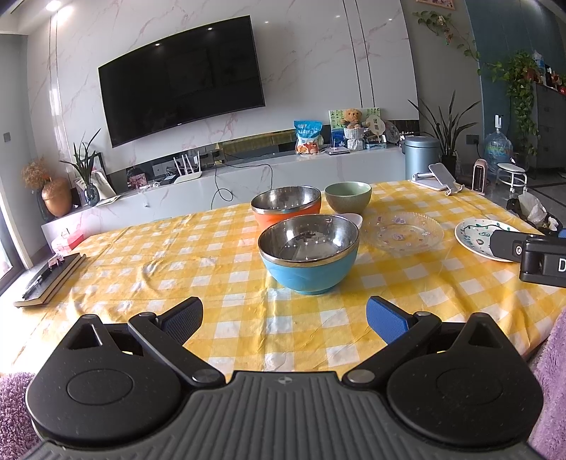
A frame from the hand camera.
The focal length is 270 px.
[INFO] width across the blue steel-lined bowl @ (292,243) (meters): 0.110
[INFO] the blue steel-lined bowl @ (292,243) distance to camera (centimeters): 35.8
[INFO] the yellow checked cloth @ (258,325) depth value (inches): 11.7
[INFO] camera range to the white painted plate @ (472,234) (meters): 0.375
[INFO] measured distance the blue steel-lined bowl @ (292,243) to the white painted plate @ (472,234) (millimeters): 318
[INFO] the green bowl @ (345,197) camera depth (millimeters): 481
